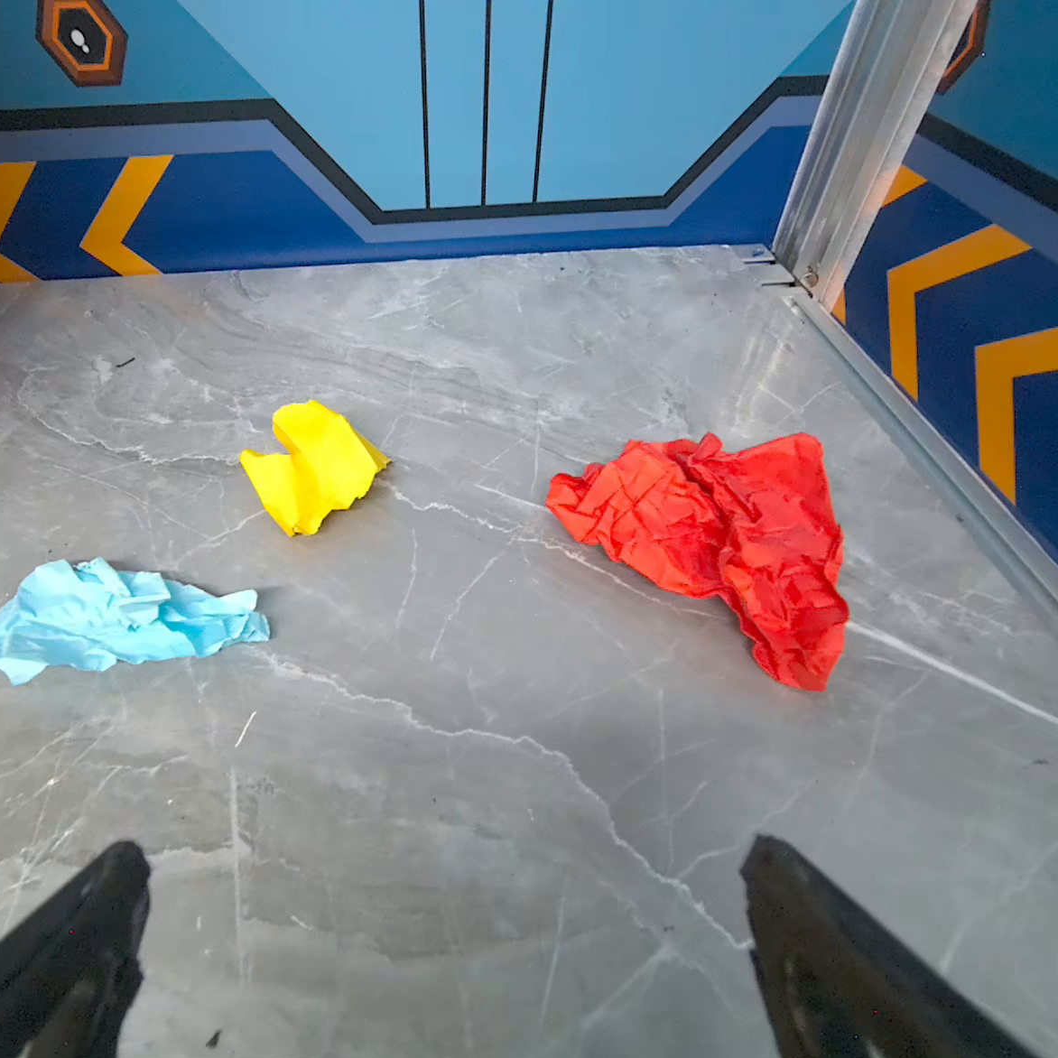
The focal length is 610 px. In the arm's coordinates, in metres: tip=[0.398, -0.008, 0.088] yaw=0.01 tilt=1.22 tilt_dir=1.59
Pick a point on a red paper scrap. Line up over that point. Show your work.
Red paper scrap: at (721, 524)
Where the gripper would land: (444, 968)
Offset right in the picture ≈ 0.100 m
Offset up in the picture ≈ 0.120 m
Picture right, in the arm's axes = (cos(yaw), sin(yaw)) = (cos(0.01), sin(0.01)) = (1.000, 0.010)
Picture up, in the arm's axes = (-sin(yaw), cos(yaw)) = (-0.010, 1.000)
Move = offset right × picture right + offset up × picture up = 0.100 × (1.000, 0.010) + 0.120 × (-0.010, 1.000) = (0.099, 0.121) m
New position = tip + move = (0.398, -0.008) + (0.099, 0.121) = (0.497, 0.113) m
Distance to move = √(0.099² + 0.121²) = 0.156 m
Already lined up (within 0.02 m)? 0.156 ≥ 0.02, so no
